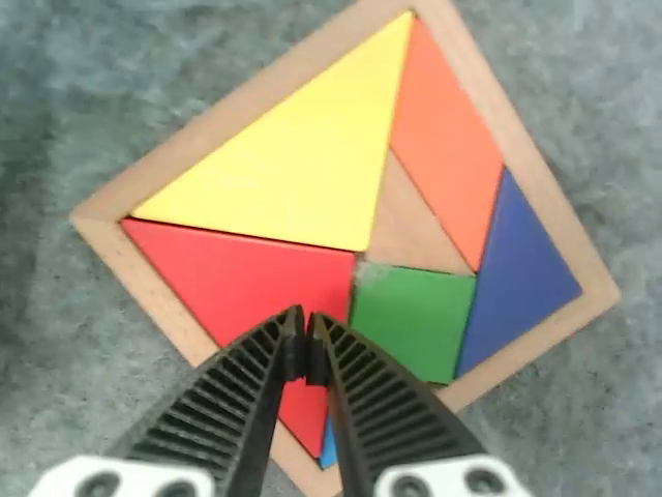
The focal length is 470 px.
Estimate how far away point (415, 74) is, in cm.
14.4
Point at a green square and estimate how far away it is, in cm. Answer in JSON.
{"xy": [412, 311], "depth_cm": 15.4}
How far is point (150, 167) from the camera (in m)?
0.143
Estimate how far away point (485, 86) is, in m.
0.146
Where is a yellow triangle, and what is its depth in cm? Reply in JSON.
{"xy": [297, 176], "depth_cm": 14.7}
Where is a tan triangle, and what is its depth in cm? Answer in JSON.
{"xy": [408, 238], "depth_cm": 15.2}
